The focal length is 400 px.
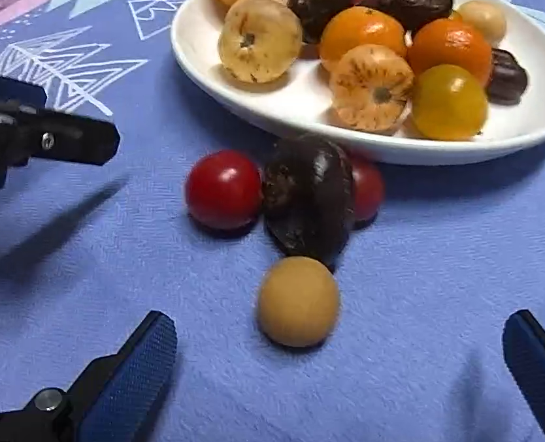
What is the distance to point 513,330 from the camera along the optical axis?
3.81 inches

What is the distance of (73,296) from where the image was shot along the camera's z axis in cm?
14.3

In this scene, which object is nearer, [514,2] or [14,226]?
[14,226]

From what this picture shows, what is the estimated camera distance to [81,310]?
140 mm

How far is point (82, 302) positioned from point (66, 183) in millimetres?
68

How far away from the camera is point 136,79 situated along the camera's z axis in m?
0.23

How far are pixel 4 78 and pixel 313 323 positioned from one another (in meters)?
0.21

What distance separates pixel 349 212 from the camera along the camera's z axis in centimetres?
13.2

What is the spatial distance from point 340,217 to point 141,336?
0.237 feet

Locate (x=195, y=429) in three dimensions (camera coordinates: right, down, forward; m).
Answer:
(-0.027, 0.066, 0.115)

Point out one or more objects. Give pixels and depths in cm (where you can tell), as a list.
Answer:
- white oval plate [280,101]
- dark passion fruit [309,196]: 13.0 cm
- red tomato [222,189]: 14.5 cm
- small tan round fruit [297,301]: 11.9 cm

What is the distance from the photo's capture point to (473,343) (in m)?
0.13

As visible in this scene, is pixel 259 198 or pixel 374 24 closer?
pixel 259 198

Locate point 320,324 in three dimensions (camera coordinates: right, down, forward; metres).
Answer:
(0.014, 0.031, 0.118)

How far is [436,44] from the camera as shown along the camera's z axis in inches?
6.89

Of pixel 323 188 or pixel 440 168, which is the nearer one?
pixel 323 188

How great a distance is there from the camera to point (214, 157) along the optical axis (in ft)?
0.50

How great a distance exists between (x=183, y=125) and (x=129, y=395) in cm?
14.8
